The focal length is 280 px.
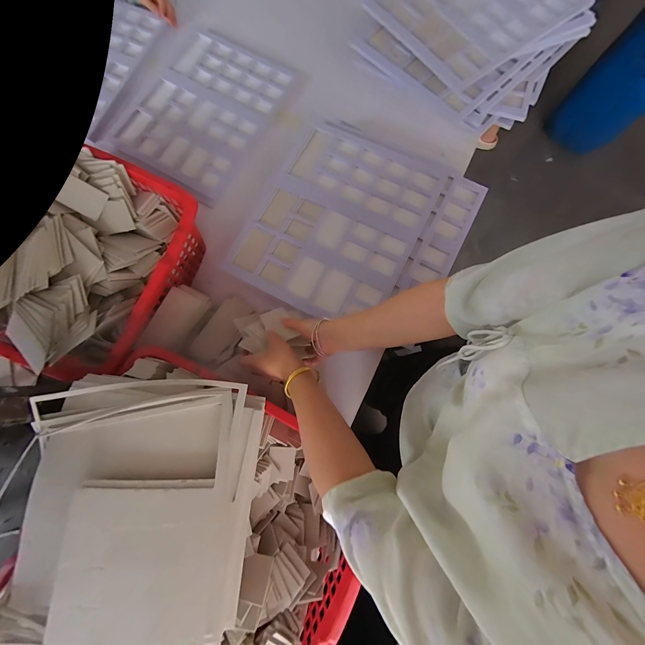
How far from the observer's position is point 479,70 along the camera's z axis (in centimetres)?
63.7

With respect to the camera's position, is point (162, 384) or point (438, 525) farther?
point (162, 384)

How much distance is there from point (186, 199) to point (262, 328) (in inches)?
11.13

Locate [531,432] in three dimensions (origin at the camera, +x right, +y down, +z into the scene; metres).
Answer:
(0.143, 0.075, 0.192)

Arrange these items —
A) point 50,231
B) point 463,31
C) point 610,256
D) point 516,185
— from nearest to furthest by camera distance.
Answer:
point 610,256 < point 50,231 < point 463,31 < point 516,185

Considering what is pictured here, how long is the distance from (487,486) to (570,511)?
0.042 m

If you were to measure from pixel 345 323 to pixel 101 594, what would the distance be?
0.425 metres

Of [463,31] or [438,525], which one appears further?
[463,31]

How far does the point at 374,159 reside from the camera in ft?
2.113

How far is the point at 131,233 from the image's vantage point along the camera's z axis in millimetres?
562

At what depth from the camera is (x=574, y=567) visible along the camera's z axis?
0.474 feet

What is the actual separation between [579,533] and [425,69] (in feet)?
2.857

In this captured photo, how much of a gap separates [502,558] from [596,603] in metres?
0.040

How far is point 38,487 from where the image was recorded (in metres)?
0.363

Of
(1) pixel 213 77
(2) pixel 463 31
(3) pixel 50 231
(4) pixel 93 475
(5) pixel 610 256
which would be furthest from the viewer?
(1) pixel 213 77

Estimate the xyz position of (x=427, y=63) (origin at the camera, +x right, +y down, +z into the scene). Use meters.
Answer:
(0.244, -0.601, 0.653)

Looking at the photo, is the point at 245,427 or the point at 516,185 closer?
the point at 245,427

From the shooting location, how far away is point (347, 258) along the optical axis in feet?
1.972

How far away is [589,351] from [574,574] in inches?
5.22

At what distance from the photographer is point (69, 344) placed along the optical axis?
0.462m

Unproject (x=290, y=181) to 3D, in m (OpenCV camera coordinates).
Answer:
(-0.073, -0.319, 0.635)

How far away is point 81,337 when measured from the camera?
455 millimetres

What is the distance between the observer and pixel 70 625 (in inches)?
11.65
